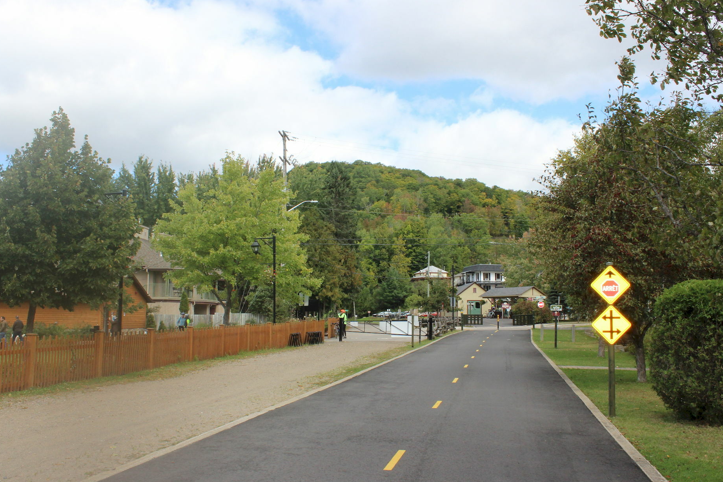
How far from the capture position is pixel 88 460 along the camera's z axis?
771 cm

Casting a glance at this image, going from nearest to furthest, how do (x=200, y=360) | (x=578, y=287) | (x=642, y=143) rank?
(x=642, y=143)
(x=578, y=287)
(x=200, y=360)

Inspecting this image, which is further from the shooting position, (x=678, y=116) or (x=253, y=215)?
(x=253, y=215)

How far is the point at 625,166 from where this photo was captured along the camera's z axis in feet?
31.1

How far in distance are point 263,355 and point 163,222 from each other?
12051 millimetres

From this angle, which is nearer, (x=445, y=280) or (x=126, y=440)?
(x=126, y=440)

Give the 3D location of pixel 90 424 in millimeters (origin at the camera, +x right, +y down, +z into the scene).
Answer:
(-4580, 3099, 10160)

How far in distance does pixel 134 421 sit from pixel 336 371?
9419 millimetres

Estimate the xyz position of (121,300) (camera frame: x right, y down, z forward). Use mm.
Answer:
(-10189, 2541, 25583)

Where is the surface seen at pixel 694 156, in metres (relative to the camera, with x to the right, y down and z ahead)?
(5.68, -1.44, 10.29)

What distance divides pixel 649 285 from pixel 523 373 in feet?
16.8

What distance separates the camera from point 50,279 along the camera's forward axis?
52.1ft

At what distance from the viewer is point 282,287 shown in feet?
116

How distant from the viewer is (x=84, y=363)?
15.6 metres

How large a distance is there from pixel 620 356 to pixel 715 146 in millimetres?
9962

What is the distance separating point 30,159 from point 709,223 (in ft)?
52.6

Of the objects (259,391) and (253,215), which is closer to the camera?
(259,391)

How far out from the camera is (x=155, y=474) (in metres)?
6.95

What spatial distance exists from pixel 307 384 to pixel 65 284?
710cm

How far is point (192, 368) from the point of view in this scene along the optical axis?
19.5 metres

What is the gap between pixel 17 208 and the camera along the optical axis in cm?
1539

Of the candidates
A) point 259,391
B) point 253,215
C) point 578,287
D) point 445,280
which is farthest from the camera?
point 445,280

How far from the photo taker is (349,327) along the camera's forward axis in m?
50.1
